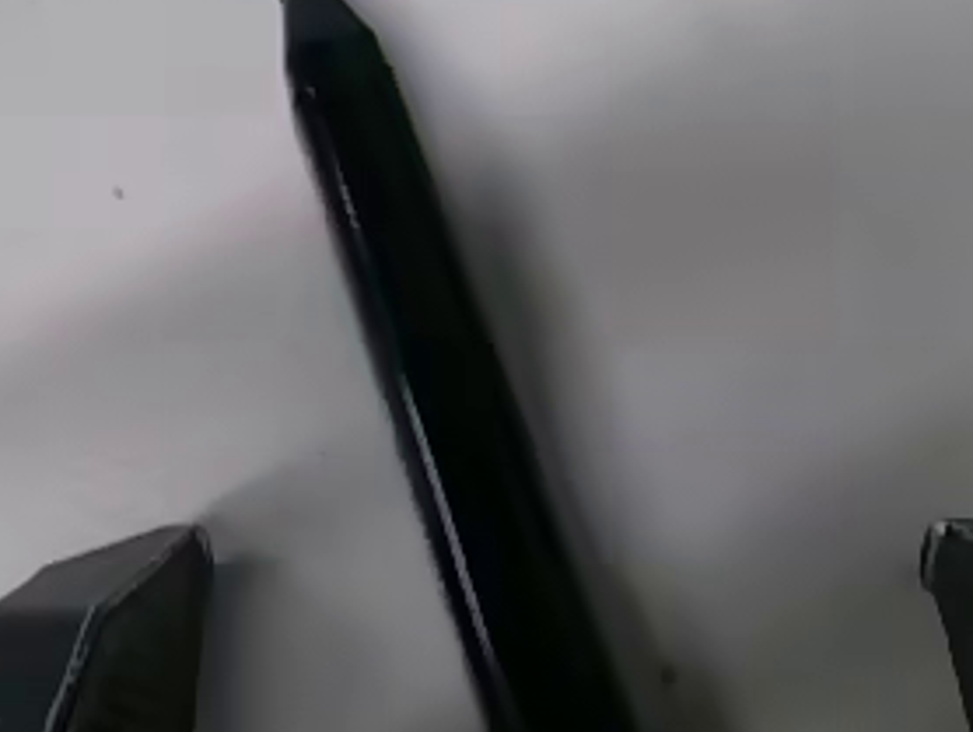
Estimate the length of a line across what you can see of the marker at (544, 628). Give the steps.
Actual span ≈ 1.0 cm
Edges: (465, 658), (593, 611)
Span in pixels = sqrt((593 - 465)^2 + (658 - 611)^2) = 136 px
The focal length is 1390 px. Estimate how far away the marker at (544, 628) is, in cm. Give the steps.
Distance = focal length * actual span / span in pixels = 1390 * 1.0 / 136 = 10.2 cm
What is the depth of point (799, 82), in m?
0.128
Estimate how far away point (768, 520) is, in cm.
11.4
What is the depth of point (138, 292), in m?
0.121
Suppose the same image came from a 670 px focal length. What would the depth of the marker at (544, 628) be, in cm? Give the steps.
Distance = focal length * actual span / span in pixels = 670 * 1.0 / 136 = 4.9 cm
